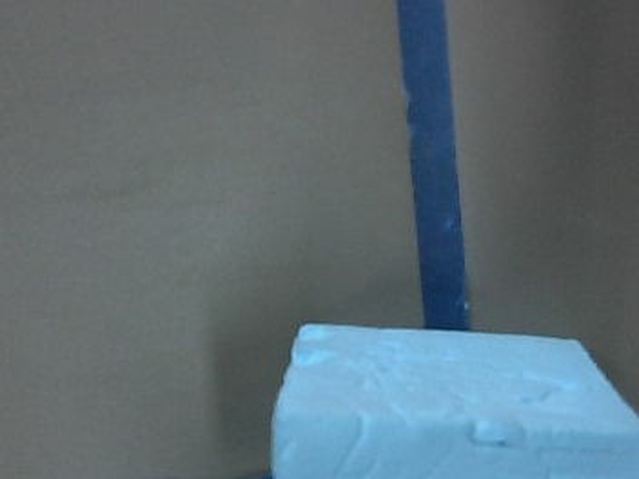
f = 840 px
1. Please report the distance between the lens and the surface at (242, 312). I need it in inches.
7.3 inches
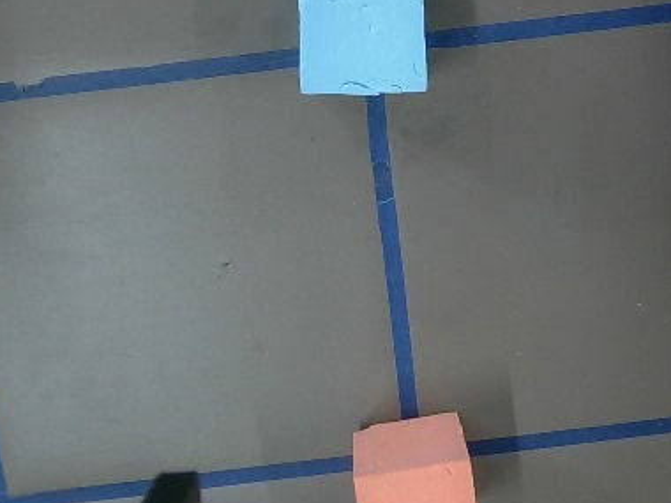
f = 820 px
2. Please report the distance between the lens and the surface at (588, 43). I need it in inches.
16.8 inches
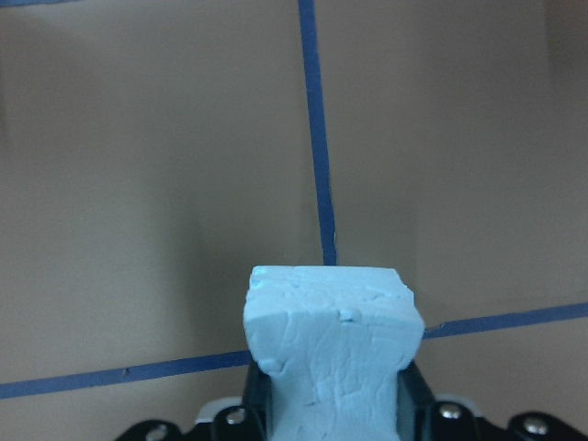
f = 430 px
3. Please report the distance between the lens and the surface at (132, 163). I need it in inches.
10.4 inches
